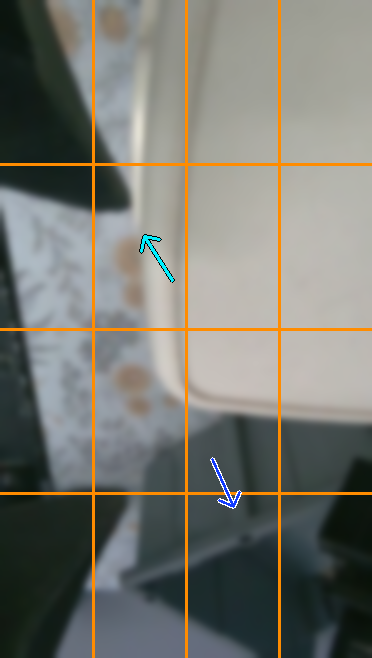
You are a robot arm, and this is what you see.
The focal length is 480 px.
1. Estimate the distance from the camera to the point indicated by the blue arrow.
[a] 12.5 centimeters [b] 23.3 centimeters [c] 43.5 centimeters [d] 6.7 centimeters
c
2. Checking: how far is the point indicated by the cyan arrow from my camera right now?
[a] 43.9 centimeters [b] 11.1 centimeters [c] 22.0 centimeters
c
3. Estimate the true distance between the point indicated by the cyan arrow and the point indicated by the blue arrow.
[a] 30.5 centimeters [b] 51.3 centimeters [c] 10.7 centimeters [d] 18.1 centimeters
a
